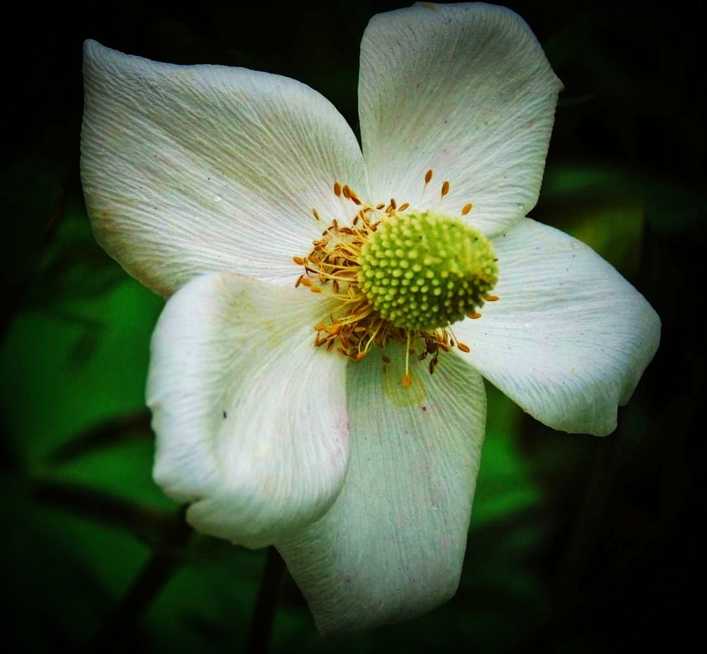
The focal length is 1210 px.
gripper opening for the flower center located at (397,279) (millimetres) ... 16
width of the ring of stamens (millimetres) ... 17
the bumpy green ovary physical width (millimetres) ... 11
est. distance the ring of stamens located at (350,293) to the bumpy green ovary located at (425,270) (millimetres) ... 8
